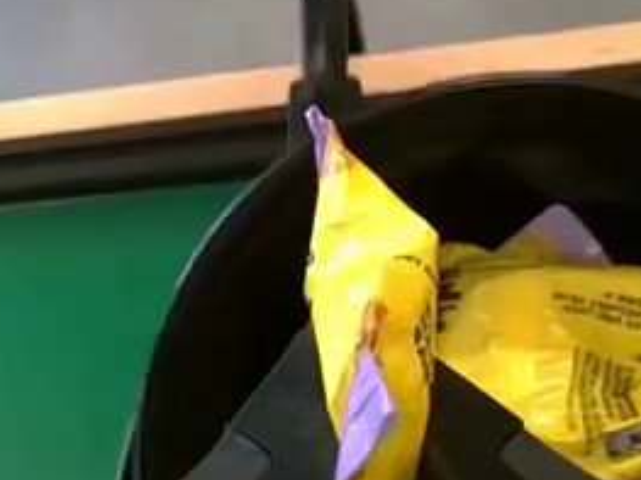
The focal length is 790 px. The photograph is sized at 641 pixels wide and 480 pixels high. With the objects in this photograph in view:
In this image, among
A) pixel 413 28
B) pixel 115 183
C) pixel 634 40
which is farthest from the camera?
pixel 413 28

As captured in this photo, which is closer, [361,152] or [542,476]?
[542,476]

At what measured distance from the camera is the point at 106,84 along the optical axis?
1288 millimetres

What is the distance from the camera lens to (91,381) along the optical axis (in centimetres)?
28.1

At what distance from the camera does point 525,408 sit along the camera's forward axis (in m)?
0.17

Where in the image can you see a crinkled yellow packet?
[371,337]

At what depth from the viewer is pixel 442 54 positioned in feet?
0.92

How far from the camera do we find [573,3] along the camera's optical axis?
1.21 m

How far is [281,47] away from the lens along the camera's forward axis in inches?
49.63

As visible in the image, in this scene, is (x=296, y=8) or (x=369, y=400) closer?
(x=369, y=400)

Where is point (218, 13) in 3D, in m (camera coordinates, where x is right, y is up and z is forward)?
(-0.170, 0.374, 1.293)

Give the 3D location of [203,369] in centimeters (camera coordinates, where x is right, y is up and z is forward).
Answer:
(-2.5, -2.8, 16.9)

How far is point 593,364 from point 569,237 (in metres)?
0.04

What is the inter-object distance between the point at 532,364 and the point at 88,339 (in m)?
0.17

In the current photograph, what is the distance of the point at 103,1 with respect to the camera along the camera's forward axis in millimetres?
1335

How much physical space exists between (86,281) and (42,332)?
0.081 ft

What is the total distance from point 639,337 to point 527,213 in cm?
4.5

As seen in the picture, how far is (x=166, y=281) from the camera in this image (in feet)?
0.94
